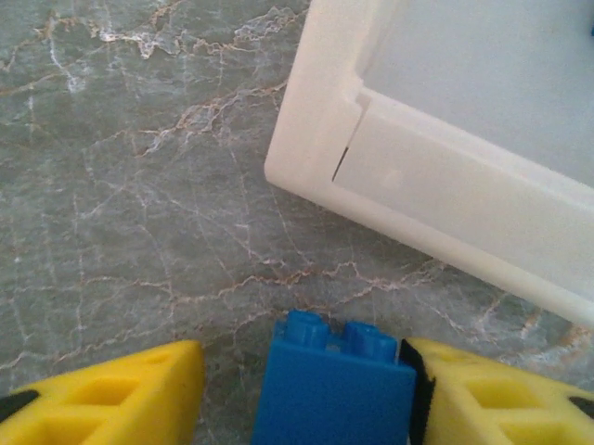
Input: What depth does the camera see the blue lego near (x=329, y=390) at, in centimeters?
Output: 7.6
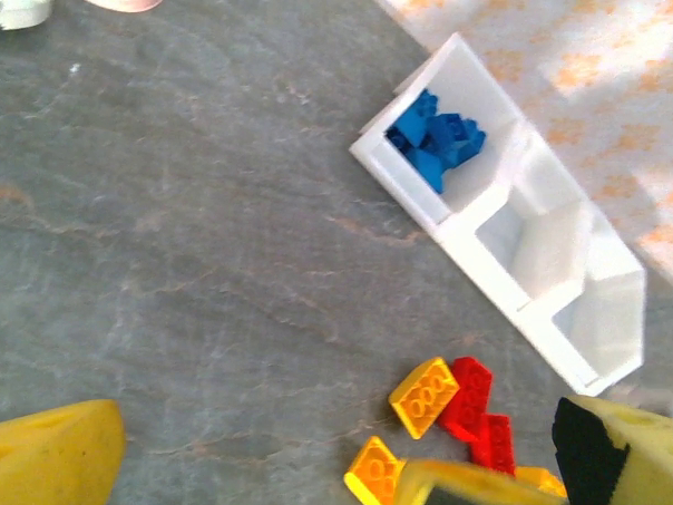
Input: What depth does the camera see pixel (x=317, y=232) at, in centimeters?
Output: 36.2
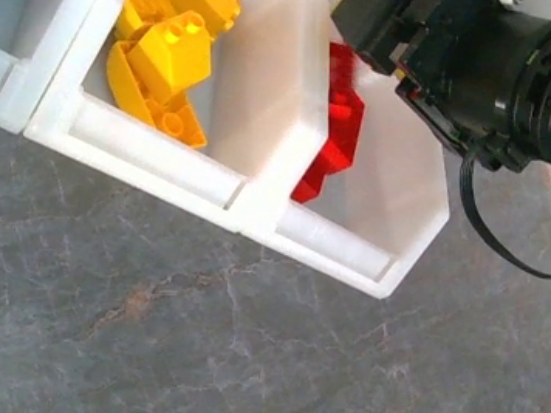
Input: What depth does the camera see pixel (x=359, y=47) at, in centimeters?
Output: 30.0
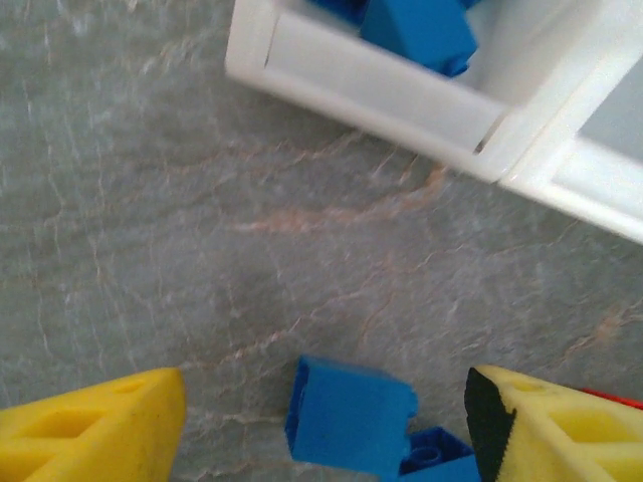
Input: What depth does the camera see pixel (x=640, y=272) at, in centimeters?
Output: 20.1
